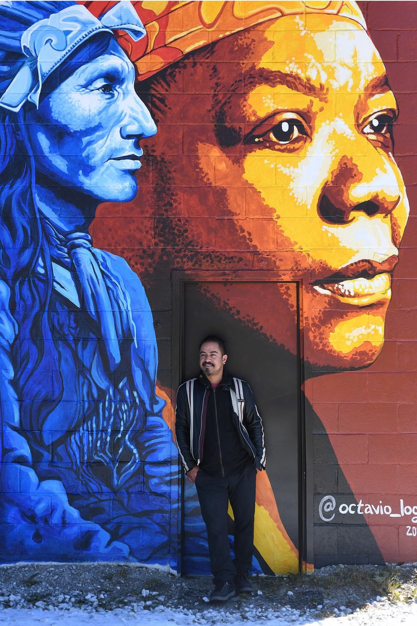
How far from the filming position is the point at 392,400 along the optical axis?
4.70m

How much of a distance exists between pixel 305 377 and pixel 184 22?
10.4ft

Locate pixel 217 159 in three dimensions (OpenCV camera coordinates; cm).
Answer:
(7, -131, 477)

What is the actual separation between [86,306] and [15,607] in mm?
2339

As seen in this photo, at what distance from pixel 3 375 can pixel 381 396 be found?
125 inches

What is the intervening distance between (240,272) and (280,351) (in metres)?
0.77

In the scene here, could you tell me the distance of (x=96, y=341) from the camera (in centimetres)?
472

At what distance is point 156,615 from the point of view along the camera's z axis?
13.1ft

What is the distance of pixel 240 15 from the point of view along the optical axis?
4.76 metres

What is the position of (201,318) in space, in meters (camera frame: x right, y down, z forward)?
(-0.06, 0.05, 4.84)

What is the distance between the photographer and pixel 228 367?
4836 mm

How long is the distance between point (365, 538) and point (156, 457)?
1.86 metres

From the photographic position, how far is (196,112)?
4773 millimetres

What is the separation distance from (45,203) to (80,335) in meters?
1.17

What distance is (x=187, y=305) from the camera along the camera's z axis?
191 inches

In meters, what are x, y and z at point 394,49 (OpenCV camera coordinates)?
(1.59, -2.25, 4.77)

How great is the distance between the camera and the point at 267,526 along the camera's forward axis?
475 centimetres

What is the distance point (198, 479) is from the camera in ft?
14.5
